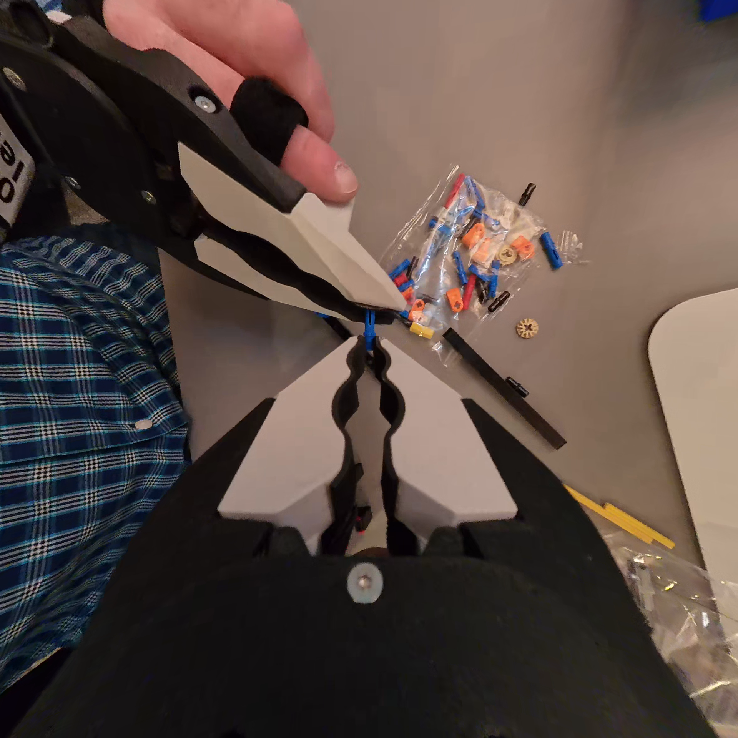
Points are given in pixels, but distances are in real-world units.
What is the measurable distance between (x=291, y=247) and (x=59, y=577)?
0.902 feet

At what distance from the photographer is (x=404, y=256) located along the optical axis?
0.222 meters

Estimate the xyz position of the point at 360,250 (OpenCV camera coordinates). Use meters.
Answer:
(-0.004, -0.050, 0.131)

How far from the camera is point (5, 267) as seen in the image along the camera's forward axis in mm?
212

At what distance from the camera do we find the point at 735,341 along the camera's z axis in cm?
17.5

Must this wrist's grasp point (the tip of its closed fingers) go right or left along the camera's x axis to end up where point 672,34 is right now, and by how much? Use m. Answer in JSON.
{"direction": "right", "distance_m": 0.180}

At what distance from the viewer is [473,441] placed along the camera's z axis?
81 millimetres

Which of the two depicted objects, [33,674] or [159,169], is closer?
[159,169]

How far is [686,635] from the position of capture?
0.596 ft

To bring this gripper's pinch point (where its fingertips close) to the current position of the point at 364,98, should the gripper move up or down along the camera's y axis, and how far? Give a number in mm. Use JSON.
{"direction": "up", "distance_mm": 187}

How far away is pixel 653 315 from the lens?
0.615 feet

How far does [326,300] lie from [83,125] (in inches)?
3.97

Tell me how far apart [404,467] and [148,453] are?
0.837ft

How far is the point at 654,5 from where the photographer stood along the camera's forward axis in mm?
186

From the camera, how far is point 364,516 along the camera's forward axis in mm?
215

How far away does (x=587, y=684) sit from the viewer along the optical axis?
1.57 inches

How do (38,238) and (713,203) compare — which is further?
(38,238)

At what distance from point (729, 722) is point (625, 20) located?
1.374ft

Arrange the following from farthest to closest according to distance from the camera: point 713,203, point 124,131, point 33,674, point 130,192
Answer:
point 33,674 → point 713,203 → point 130,192 → point 124,131

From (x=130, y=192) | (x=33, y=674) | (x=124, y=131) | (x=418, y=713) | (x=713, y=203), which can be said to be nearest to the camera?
(x=418, y=713)

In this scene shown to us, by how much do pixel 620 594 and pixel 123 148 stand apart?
7.10 inches

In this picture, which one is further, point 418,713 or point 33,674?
point 33,674

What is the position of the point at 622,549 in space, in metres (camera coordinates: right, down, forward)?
(0.154, 0.110, 0.189)

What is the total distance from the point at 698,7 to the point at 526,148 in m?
0.112

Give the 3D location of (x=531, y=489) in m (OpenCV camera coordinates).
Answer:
(0.036, 0.027, 0.069)

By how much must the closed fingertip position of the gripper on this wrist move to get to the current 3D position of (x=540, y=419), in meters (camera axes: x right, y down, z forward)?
(0.108, 0.047, 0.044)

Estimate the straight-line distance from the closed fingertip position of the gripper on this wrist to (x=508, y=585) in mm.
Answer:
116
